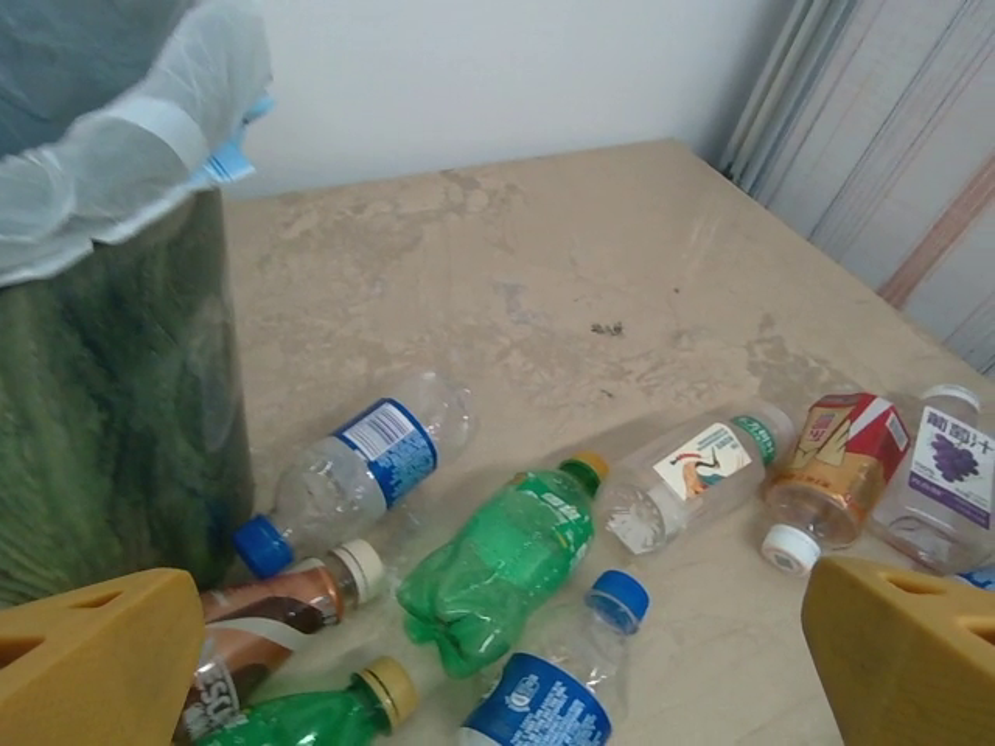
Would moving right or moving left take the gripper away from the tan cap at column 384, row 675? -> right
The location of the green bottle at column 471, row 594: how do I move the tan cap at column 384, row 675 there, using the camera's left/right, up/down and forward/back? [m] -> right by 0.041 m, up by 0.037 m, forward by 0.004 m
